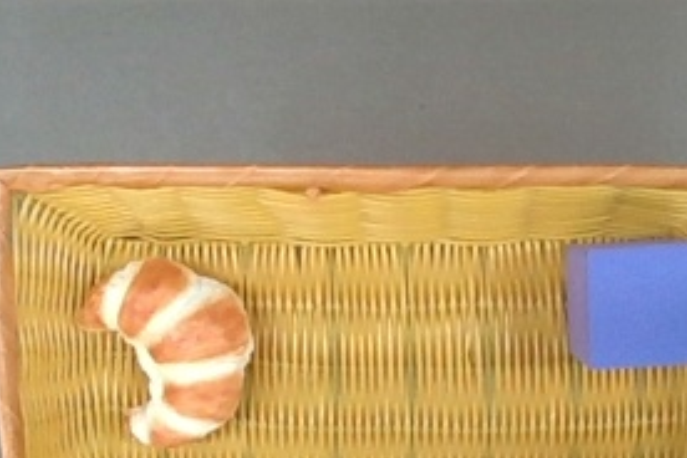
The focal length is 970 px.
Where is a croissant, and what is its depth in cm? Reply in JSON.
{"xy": [180, 317], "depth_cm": 48.7}
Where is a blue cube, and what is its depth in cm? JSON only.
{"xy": [633, 292], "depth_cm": 47.5}
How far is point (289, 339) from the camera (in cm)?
53.7
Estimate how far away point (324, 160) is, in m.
0.530
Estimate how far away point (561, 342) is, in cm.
54.0
